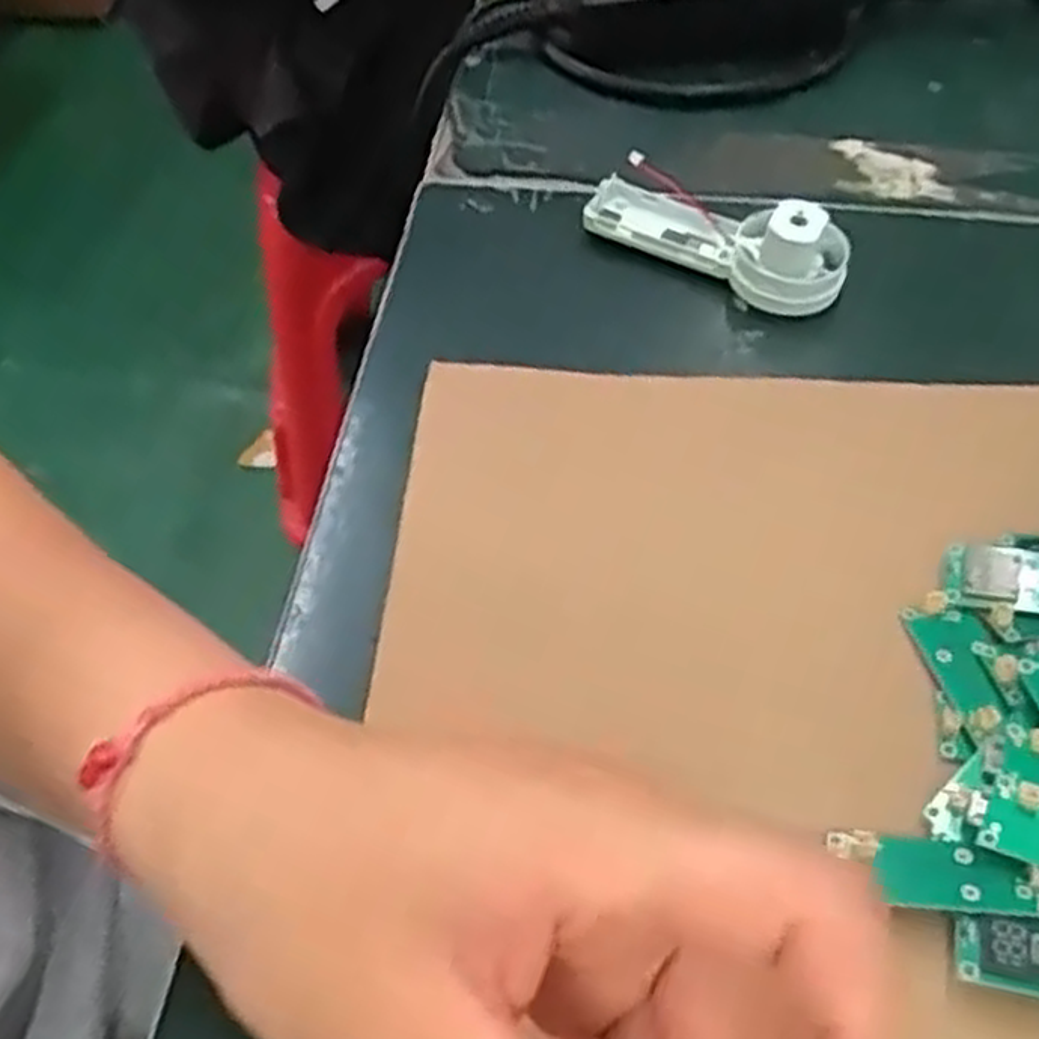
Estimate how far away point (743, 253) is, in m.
0.37
